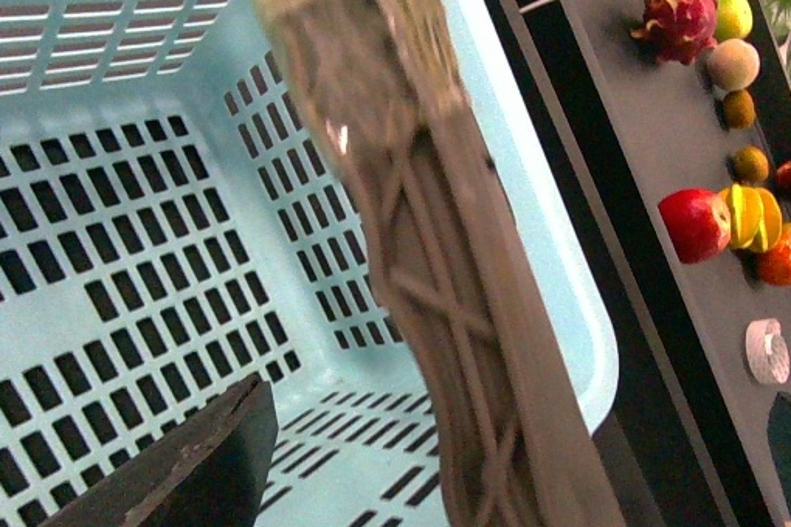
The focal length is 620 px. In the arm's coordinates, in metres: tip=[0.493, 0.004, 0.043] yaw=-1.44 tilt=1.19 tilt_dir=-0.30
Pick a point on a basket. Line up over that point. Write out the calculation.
Basket: pixel (165, 241)
Where the gripper would land: (5, 521)
Gap right in the picture ≈ 0.026 m
Gap up in the picture ≈ 0.150 m
Picture right, in the arm's axes = (cos(yaw), sin(yaw)) = (cos(-1.44), sin(-1.44)) = (0.130, -0.991)
Picture up, in the arm's axes = (-sin(yaw), cos(yaw)) = (0.991, 0.130)
Move = gap right × picture right + gap up × picture up = 0.026 × (0.130, -0.991) + 0.150 × (0.991, 0.130) = (0.152, -0.006) m
Target = tip + move = (0.493, 0.004) + (0.152, -0.006) = (0.645, -0.002) m
Length of the move = √(0.152² + (-0.006)²) = 0.152 m
Already lined up (within 0.02 m)? 0.152 ≥ 0.02, so no
